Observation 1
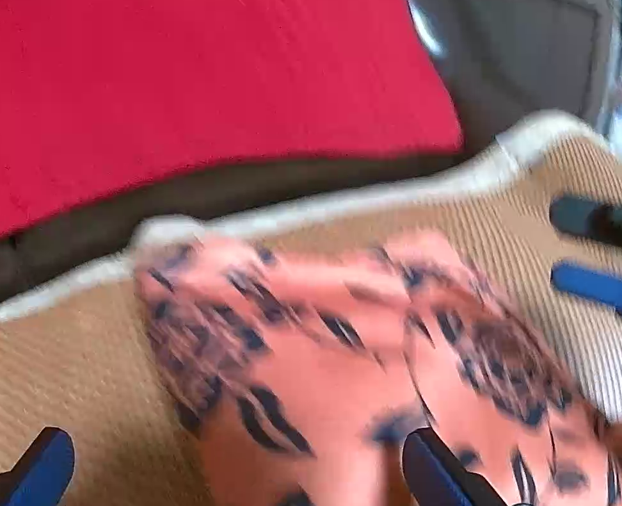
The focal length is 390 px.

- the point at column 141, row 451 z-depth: 7.5 in
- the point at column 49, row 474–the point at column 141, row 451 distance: 5.2 in
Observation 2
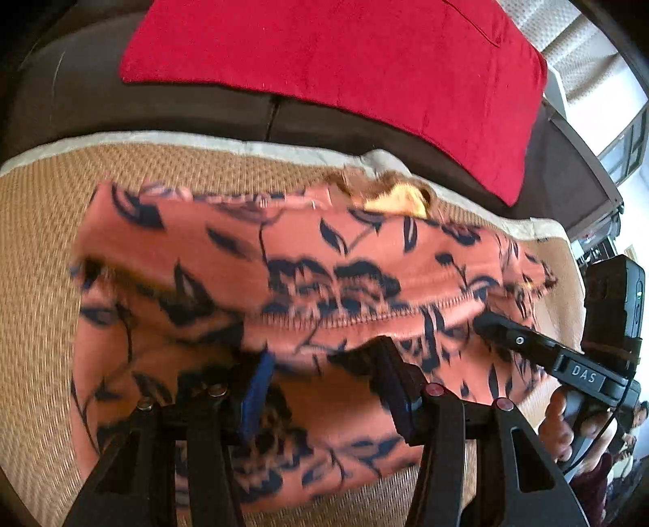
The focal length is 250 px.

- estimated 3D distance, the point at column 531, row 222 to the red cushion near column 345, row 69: 25.2 in
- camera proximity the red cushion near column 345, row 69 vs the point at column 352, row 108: the red cushion near column 345, row 69
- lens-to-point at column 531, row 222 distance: 20.7 in
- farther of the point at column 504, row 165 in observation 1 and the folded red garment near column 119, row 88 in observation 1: the point at column 504, row 165 in observation 1
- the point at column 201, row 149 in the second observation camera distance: 8.6 in
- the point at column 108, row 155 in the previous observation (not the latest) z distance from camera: 15.2 in
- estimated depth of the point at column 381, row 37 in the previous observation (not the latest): 21.6 in
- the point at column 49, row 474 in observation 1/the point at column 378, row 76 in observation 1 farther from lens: the point at column 378, row 76 in observation 1
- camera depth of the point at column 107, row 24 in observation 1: 14.6 in
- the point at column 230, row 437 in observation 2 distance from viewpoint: 2.4 in
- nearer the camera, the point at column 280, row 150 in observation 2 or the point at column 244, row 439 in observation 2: the point at column 244, row 439 in observation 2
